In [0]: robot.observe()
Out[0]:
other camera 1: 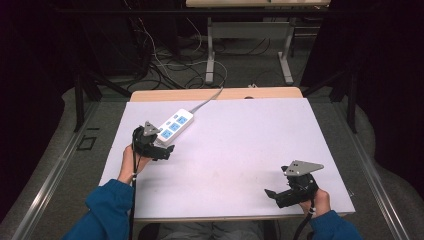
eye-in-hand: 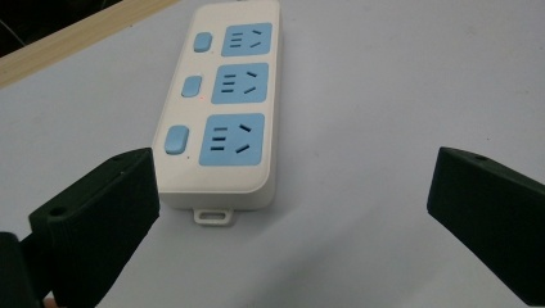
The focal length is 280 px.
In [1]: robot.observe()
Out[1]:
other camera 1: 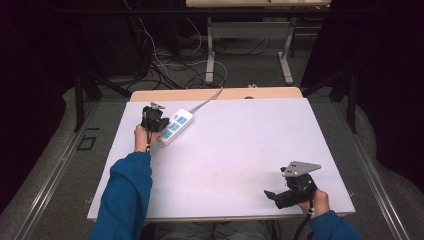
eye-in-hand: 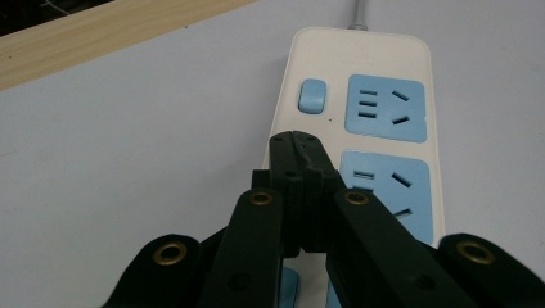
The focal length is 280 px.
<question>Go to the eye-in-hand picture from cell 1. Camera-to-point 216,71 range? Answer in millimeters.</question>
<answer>183</answer>
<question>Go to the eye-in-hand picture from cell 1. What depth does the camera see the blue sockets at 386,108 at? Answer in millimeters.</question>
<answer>125</answer>
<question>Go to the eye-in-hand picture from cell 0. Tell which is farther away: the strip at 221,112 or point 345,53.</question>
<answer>point 345,53</answer>
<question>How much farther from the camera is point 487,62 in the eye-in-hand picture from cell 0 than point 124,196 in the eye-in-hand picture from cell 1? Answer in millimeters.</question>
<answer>52</answer>
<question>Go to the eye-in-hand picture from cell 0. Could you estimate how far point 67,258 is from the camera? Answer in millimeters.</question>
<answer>57</answer>
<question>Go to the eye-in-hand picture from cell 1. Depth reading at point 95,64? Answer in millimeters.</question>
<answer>194</answer>
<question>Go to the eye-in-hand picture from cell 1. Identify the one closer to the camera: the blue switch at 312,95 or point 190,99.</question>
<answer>blue switch at 312,95</answer>
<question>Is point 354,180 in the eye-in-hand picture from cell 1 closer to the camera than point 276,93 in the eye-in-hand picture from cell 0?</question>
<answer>yep</answer>
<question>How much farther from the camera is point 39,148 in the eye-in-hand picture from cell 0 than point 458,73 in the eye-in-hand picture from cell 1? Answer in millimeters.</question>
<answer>43</answer>
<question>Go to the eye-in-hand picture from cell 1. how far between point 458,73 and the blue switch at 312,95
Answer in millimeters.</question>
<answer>105</answer>
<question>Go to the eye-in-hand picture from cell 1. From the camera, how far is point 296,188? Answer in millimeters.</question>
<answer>77</answer>
